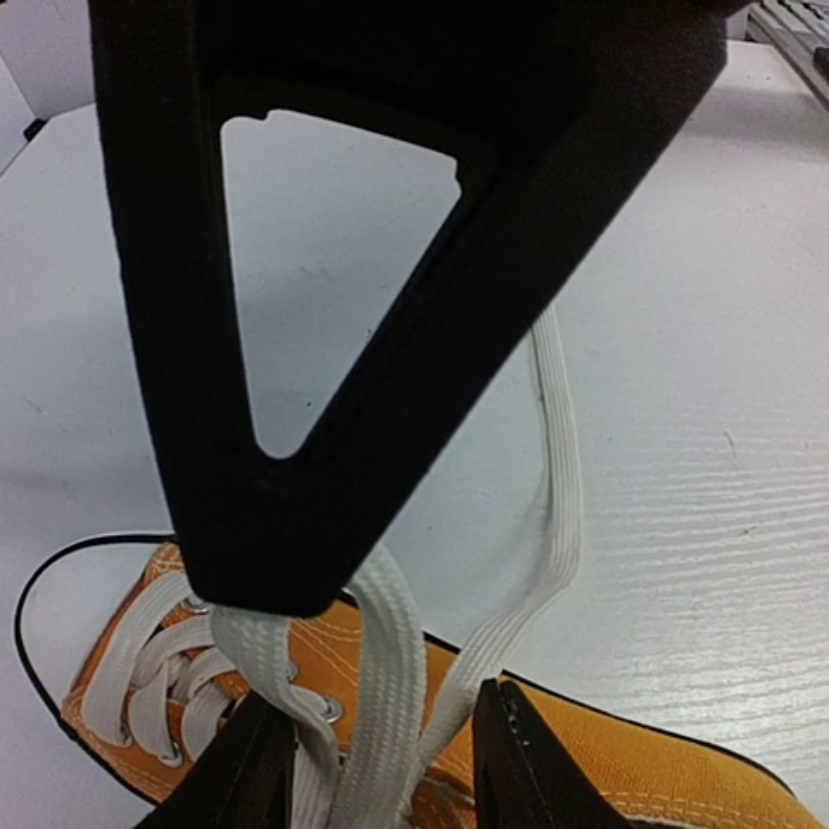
fingertips—the shoe at [142, 698] distance?
Answer:
7.4 cm
